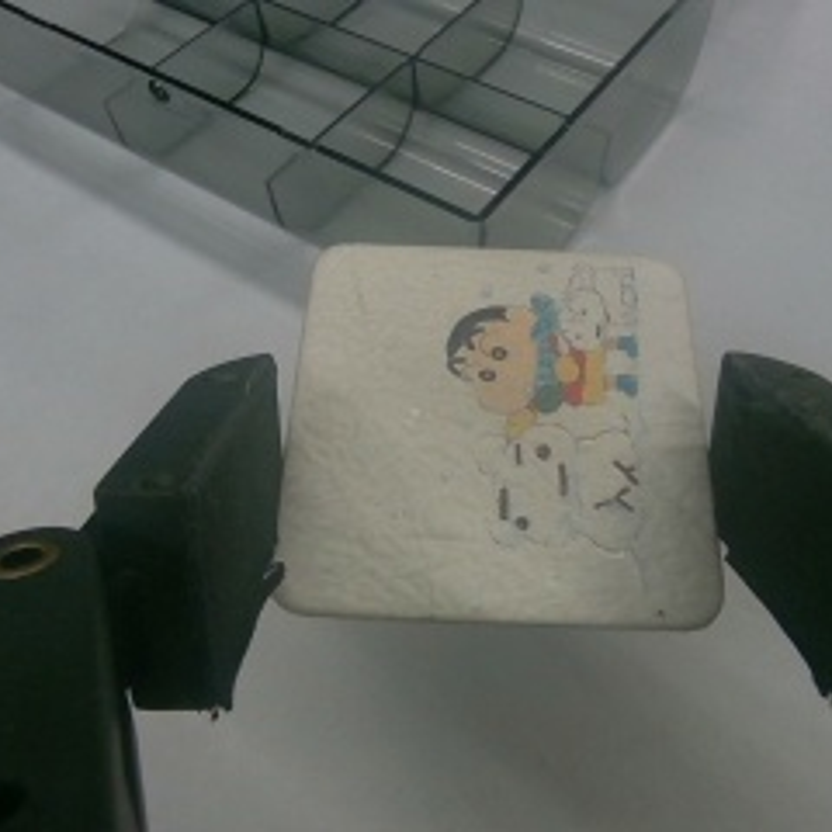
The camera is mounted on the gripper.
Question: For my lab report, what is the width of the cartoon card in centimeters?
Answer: Approx. 5.2 centimeters

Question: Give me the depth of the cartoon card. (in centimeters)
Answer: Approx. 9.1 centimeters

